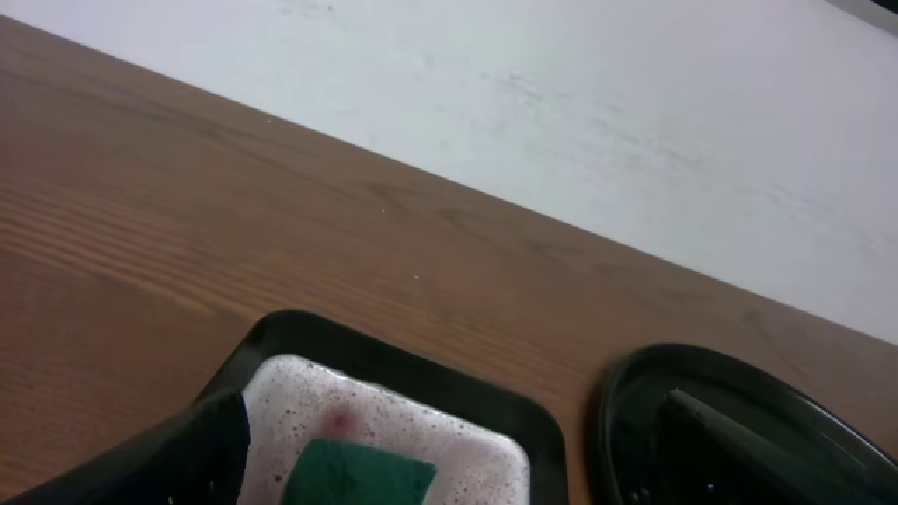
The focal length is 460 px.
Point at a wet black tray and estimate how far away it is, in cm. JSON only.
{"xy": [291, 331], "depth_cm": 26.1}
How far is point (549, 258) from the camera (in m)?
0.525
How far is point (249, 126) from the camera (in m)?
0.508
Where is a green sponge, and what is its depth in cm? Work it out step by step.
Location: (347, 474)
Opposite edges: (292, 472), (435, 472)
Size in pixels = 435 - 292 = 143 px
Physical size ≈ 6.9 cm
Distance from the camera = focal length · physical size / size in pixels = 460 · 6.9 / 143 = 22.2 cm
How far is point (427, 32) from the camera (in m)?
0.501
